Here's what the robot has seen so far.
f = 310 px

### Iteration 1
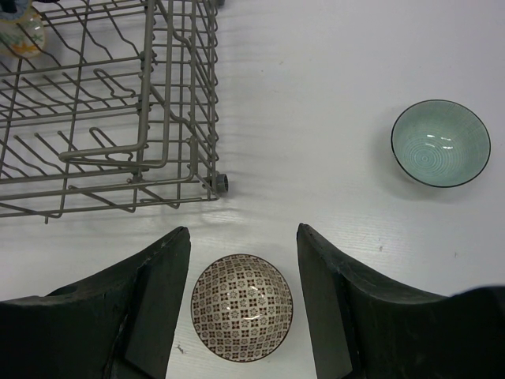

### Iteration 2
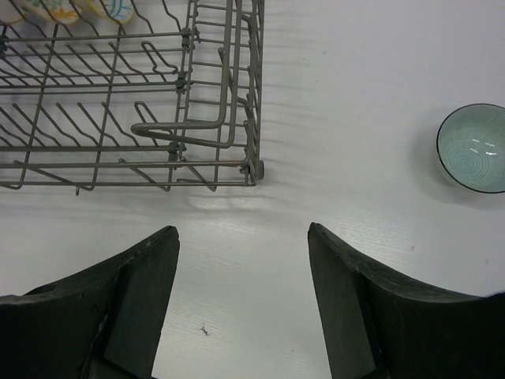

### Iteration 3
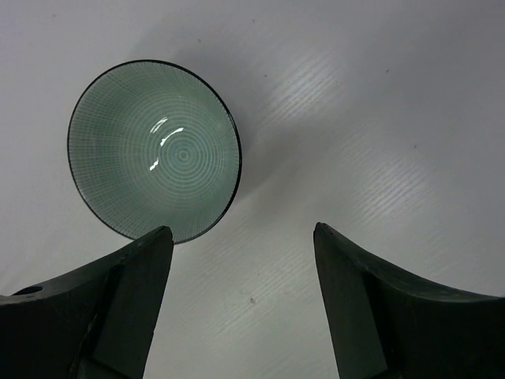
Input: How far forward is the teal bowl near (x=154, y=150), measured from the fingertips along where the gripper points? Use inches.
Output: 3.6
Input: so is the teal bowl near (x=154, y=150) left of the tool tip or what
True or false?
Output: true
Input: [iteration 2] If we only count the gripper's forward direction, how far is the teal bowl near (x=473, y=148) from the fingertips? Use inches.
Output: 8.6
